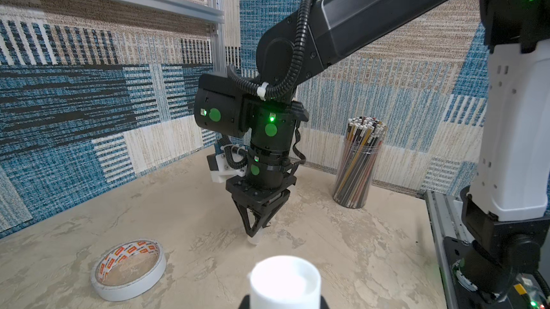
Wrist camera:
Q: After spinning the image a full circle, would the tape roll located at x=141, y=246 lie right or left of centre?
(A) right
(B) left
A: B
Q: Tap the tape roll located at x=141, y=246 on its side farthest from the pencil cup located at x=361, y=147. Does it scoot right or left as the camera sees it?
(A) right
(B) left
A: A
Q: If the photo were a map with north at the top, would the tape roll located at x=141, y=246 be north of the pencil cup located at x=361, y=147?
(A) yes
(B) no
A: B
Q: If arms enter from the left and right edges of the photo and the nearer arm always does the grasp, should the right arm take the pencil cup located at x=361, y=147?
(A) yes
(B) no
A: A
